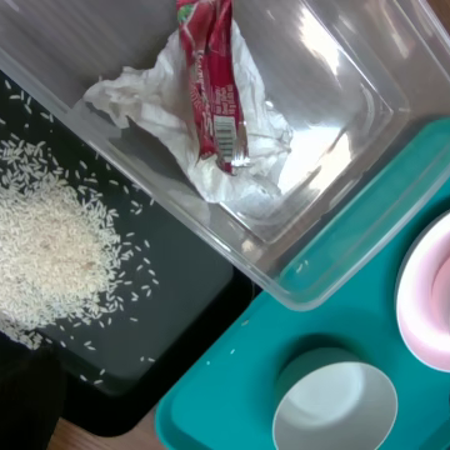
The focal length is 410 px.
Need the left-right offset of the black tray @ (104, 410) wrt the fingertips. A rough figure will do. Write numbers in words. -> left: fourteen centimetres
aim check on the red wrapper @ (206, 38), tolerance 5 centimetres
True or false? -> false
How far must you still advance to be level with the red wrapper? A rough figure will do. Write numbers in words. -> twenty-two centimetres
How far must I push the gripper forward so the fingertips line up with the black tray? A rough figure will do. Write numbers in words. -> eighteen centimetres
